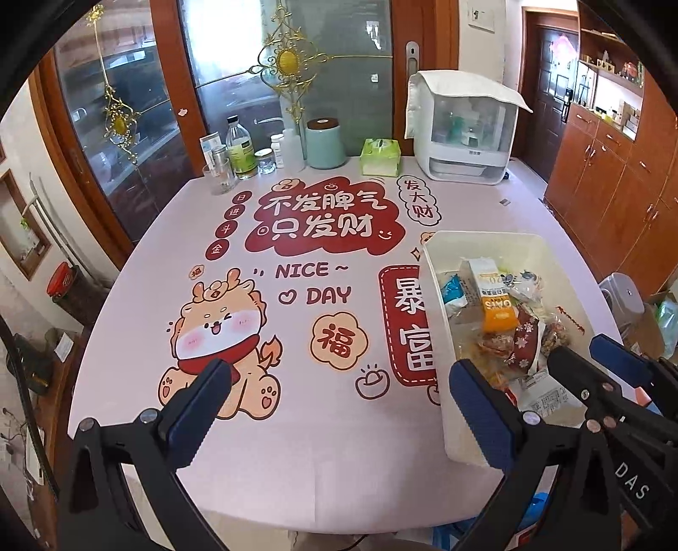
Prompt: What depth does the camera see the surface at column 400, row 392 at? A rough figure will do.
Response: 306 mm.

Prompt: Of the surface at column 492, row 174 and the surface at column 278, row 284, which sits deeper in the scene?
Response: The surface at column 492, row 174.

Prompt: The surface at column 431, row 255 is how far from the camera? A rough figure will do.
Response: 389 mm.

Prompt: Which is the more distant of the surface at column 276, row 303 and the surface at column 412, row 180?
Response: The surface at column 412, row 180.

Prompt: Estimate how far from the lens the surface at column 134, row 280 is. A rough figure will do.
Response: 478 mm.

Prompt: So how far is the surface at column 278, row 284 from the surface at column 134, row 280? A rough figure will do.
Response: 383 mm.

